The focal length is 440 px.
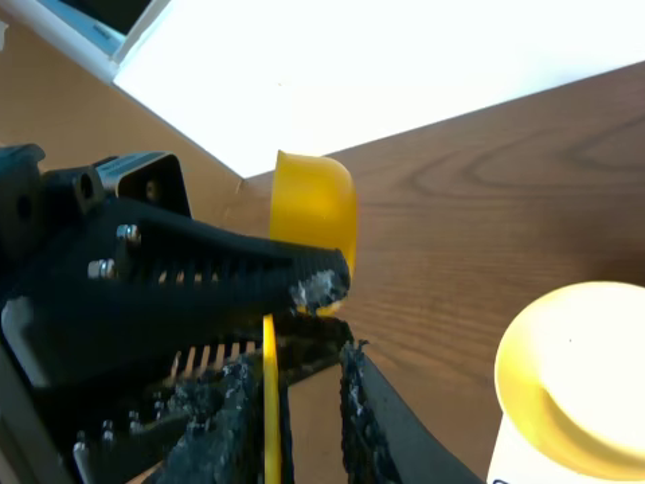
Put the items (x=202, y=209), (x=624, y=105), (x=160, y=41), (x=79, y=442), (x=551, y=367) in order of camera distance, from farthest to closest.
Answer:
(x=202, y=209) > (x=160, y=41) > (x=624, y=105) > (x=551, y=367) > (x=79, y=442)

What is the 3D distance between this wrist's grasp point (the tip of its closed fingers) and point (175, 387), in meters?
0.038

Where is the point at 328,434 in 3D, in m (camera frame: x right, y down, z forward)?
(0.006, 0.215, 0.488)

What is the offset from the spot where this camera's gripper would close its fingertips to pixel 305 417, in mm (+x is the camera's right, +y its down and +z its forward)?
(-13, 177, 430)

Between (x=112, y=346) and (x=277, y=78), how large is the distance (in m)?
0.640

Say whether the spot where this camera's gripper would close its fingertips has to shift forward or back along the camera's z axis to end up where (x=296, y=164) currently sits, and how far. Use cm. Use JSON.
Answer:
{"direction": "forward", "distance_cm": 5.2}

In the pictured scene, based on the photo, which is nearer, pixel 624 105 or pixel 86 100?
pixel 624 105

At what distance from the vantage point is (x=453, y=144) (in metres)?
0.594

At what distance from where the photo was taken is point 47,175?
4.88 inches

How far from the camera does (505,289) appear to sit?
43.5 centimetres

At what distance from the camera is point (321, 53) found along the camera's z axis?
0.594 metres

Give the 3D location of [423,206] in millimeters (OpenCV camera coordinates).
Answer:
(129, -46, 572)

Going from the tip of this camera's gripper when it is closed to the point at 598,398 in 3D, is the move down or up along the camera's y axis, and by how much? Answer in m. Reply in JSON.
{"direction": "down", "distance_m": 0.070}

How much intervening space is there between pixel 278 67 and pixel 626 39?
1.372ft

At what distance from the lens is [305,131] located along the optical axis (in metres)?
0.768

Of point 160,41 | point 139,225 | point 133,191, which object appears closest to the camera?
point 139,225

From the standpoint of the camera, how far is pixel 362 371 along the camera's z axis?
0.260ft

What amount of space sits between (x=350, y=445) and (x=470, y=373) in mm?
387

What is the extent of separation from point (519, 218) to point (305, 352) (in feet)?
1.326

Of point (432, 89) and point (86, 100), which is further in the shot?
point (86, 100)

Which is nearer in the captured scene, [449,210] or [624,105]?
[624,105]

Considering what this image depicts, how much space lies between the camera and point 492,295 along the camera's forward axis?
443mm

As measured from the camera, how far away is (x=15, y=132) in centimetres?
74.3

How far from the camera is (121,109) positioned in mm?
863

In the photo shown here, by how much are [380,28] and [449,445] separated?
0.456 meters

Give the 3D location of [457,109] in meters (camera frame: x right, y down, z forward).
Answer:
(0.180, -0.178, 0.600)

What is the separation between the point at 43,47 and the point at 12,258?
89.6 cm
